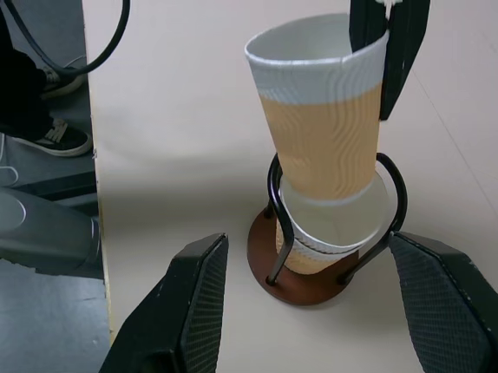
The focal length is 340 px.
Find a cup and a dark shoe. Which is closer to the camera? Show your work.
Cup: at (318, 88), depth ≈ 12.3 cm
Dark shoe: at (64, 140), depth ≈ 111.9 cm
Depths: 12.3 < 111.9
Answer: cup
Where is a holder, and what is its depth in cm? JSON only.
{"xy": [290, 286], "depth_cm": 31.0}
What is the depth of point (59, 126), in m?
1.108
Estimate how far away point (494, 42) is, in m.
0.493
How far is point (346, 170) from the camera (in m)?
0.163
